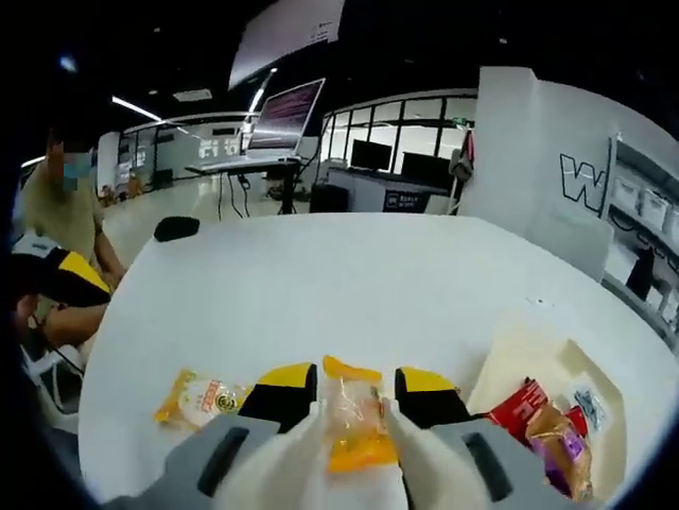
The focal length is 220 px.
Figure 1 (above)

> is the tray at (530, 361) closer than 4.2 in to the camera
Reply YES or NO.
NO.
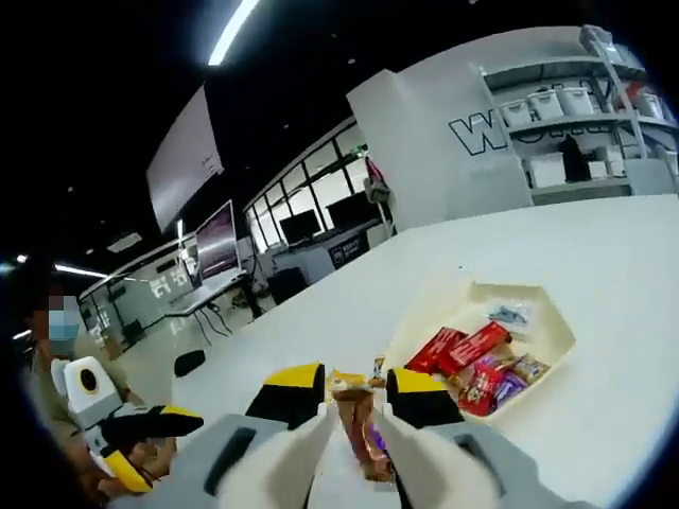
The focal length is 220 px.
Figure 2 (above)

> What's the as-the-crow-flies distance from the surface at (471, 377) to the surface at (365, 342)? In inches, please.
Approx. 7 in.
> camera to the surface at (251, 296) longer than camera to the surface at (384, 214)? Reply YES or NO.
NO.
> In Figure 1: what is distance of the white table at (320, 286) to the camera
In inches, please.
Approx. 10 in.
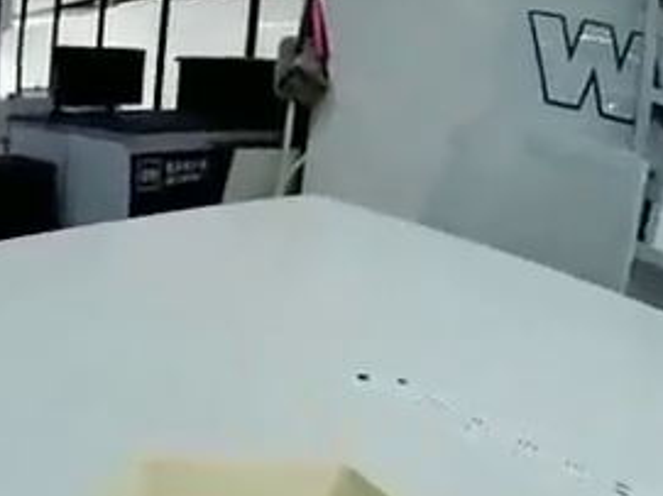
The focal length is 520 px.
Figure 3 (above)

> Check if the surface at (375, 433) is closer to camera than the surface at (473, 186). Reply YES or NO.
YES.
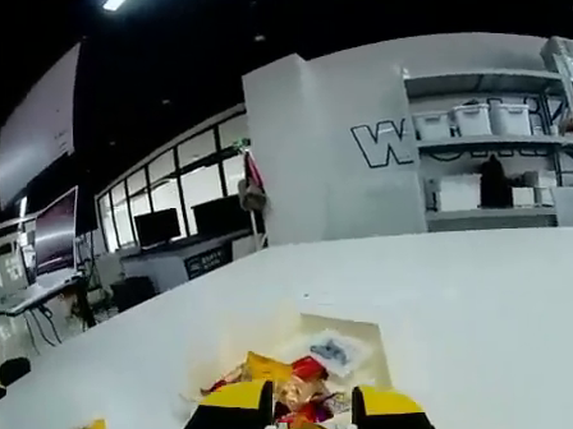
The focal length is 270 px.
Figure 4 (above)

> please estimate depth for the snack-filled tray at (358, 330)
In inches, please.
Approx. 11 in.
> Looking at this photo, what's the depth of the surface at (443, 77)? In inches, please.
Approx. 68 in.
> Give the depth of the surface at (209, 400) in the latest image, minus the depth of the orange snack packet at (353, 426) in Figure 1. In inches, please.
-1 in.
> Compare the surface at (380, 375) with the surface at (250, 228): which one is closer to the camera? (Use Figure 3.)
The surface at (380, 375).
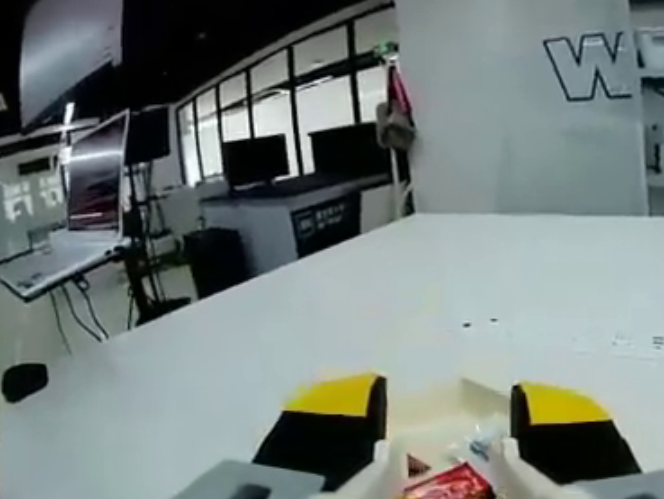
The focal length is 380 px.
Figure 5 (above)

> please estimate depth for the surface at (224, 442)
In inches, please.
Approx. 13 in.
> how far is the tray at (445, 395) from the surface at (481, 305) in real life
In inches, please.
Approx. 9 in.
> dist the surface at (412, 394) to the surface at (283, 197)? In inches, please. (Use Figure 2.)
Approx. 215 in.
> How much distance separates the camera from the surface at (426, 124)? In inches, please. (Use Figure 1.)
Approx. 125 in.
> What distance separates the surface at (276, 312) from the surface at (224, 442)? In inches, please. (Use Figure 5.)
Approx. 12 in.
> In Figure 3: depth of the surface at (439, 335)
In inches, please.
Approx. 21 in.
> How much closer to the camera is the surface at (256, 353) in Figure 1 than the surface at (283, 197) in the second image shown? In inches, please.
190 in.
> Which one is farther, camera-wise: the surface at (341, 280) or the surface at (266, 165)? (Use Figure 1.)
The surface at (266, 165).
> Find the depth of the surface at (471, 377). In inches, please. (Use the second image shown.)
Approx. 6 in.
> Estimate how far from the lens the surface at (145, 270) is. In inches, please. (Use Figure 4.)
Approx. 95 in.
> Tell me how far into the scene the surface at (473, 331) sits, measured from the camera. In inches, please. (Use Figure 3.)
Approx. 22 in.
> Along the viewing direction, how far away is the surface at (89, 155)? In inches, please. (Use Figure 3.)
Approx. 85 in.
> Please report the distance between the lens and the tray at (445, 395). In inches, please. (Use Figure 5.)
Approx. 12 in.
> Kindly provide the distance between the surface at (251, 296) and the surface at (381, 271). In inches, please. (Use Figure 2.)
Approx. 21 in.
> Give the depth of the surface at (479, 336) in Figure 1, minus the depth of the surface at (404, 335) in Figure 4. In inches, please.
-3 in.
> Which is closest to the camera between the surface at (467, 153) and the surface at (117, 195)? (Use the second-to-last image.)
The surface at (467, 153).
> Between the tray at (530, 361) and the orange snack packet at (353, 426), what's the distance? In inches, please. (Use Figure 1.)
Approx. 7 in.
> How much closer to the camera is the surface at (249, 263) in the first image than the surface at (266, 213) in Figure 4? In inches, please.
104 in.
